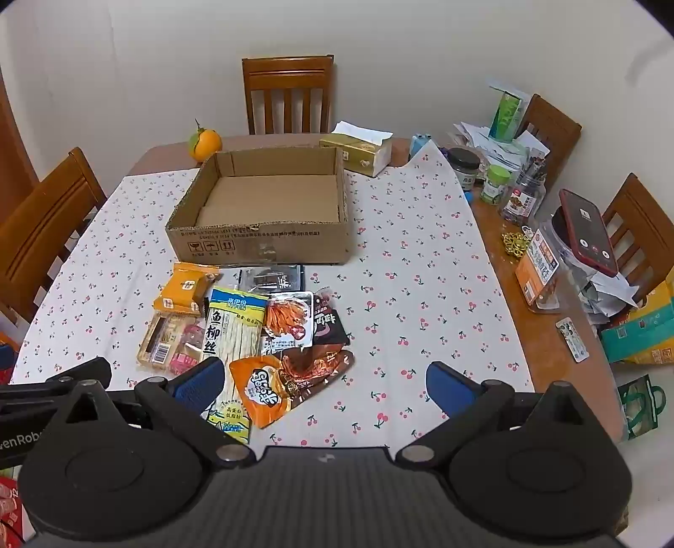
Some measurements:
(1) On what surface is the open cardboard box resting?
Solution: It is resting on a table covered with a white cloth that has a small red pattern.
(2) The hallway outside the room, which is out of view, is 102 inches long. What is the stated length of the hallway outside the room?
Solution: The hallway is stated to be 102 inches long.
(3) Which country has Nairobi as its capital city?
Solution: Nairobi is the capital city of Kenya.
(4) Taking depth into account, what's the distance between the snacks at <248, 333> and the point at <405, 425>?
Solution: 20.2 centimeters.
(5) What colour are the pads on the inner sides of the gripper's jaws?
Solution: Dark blue
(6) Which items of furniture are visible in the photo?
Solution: A table and several wooden chairs
